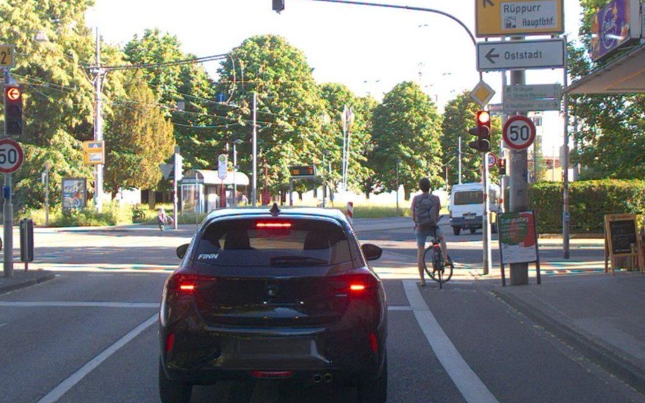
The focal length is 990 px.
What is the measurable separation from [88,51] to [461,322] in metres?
51.0

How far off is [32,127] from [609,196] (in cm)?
3646

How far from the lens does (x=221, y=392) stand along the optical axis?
722 centimetres

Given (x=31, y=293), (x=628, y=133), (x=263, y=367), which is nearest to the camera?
(x=263, y=367)

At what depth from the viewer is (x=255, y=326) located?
22.7 feet

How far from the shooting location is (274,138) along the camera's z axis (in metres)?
75.0

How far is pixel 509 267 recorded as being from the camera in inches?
891

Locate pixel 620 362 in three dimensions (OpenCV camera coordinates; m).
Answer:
(2.69, 1.38, 8.98)

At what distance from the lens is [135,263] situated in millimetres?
23289

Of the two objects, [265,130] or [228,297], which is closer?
[228,297]

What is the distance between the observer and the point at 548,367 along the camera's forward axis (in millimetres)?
9249

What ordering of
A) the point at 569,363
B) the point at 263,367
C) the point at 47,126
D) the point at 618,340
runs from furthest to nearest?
the point at 47,126, the point at 618,340, the point at 569,363, the point at 263,367

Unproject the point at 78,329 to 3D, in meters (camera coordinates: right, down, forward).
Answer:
(-2.85, 1.42, 11.56)

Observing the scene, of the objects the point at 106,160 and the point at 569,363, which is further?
the point at 106,160

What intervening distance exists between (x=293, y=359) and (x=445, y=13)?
14908 millimetres

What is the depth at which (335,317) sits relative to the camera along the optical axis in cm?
693

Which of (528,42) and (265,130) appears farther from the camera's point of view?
(265,130)

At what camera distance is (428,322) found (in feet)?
41.3

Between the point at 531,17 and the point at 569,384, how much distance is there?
407 inches

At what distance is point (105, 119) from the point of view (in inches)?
2457

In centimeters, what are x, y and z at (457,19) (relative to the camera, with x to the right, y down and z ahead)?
(281, -361, 2068)

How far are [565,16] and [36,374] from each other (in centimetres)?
1204

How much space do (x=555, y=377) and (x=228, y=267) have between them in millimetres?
3351
